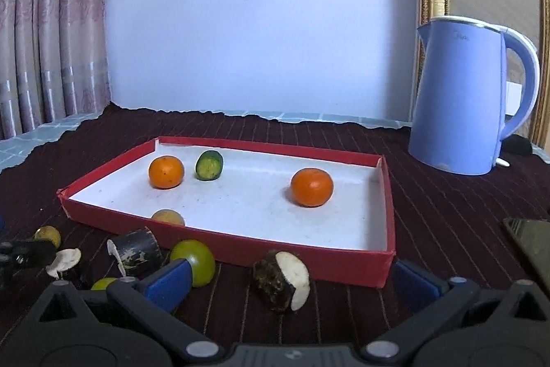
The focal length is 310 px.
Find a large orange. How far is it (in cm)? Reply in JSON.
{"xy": [312, 186], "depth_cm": 29.0}
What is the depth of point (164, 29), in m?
0.93
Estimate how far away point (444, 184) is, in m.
0.36
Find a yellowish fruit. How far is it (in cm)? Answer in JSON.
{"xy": [166, 215], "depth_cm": 23.6}
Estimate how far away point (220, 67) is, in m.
0.94
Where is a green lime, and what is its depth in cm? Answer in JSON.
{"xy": [193, 251], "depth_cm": 19.6}
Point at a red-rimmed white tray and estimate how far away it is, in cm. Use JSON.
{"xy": [243, 213], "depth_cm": 28.9}
